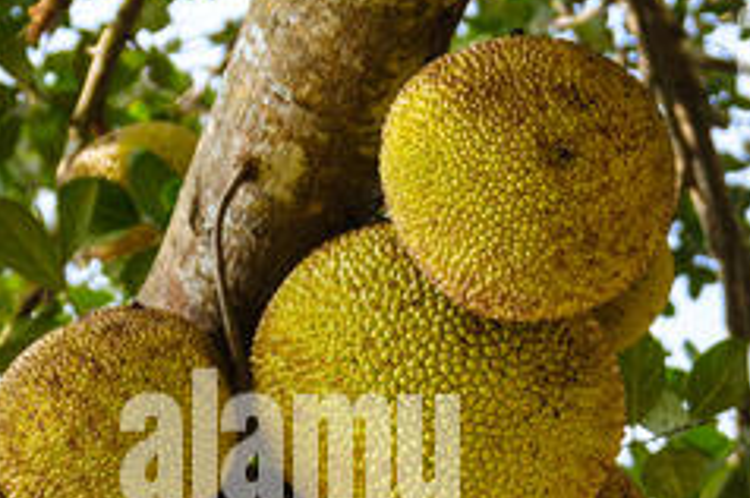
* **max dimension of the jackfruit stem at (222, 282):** 0.16 m.
